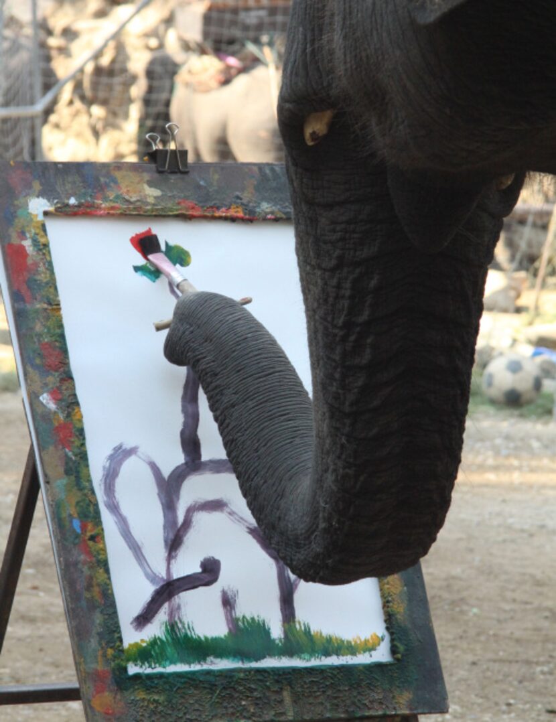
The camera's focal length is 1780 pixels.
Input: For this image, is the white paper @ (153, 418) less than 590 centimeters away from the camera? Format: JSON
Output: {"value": true}
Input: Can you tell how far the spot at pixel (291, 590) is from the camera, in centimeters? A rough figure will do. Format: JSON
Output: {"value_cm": 279}
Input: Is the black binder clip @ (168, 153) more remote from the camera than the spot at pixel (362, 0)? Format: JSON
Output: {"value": true}
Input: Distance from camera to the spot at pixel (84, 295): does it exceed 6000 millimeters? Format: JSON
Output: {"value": false}
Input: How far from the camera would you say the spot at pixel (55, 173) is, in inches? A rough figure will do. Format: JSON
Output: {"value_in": 115}
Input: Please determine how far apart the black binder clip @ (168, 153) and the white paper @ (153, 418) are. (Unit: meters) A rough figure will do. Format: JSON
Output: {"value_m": 0.46}
